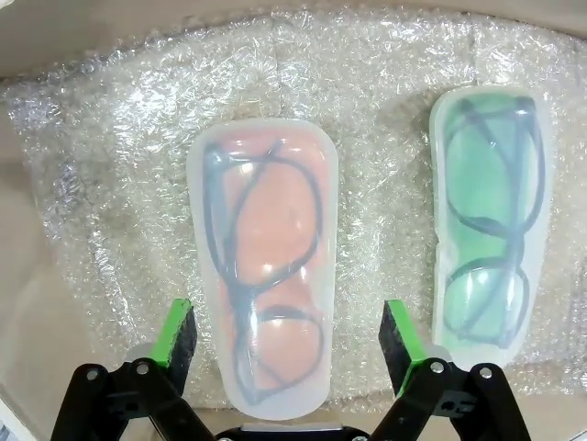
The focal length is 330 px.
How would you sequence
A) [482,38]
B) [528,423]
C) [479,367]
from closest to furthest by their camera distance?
1. [479,367]
2. [482,38]
3. [528,423]

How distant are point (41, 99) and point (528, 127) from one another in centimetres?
25.2

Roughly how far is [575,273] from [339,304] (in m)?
0.18

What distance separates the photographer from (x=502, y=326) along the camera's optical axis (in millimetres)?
160

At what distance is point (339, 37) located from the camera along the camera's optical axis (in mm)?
132

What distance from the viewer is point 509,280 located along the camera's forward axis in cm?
14.8

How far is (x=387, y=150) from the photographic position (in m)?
0.15

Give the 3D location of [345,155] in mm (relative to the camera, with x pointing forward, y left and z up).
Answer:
(154, -24, 34)

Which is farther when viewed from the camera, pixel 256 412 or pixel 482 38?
pixel 256 412

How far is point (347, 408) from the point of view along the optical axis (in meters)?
0.21

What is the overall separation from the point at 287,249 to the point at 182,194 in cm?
5.9

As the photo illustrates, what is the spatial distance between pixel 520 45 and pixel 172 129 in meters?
0.19

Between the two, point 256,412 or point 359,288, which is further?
point 256,412

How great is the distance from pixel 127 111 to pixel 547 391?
325mm

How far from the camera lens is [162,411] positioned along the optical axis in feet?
0.24

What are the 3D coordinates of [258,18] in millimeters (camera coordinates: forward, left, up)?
(128, 16, 93)

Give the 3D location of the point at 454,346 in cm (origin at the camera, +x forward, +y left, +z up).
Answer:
(17.5, -9.7, -7.2)

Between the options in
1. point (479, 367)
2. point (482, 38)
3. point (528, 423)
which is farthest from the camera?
point (528, 423)

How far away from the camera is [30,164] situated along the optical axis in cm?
15.2

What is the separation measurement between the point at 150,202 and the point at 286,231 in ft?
0.24

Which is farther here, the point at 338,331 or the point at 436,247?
the point at 338,331

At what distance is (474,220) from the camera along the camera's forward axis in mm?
141

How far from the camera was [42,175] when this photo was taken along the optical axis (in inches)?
6.11
